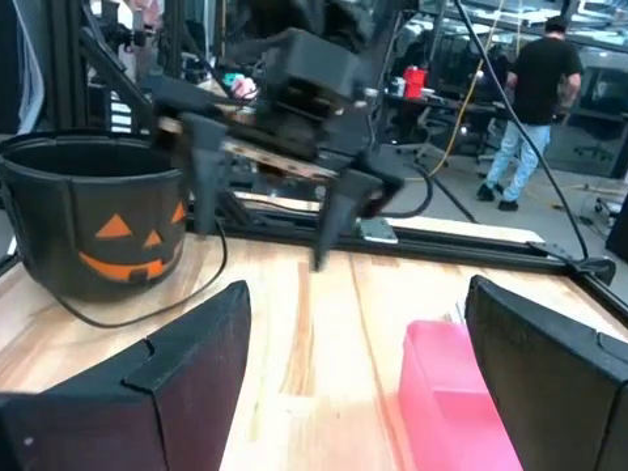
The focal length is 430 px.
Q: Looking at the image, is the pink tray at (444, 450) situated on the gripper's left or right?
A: right
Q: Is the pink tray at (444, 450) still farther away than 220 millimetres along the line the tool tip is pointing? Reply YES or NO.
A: NO
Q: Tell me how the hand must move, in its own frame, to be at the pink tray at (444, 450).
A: 59 millimetres right / 155 millimetres down / 95 millimetres forward
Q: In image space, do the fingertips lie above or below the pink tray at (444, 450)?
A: above
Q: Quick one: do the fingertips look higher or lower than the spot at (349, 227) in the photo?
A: lower
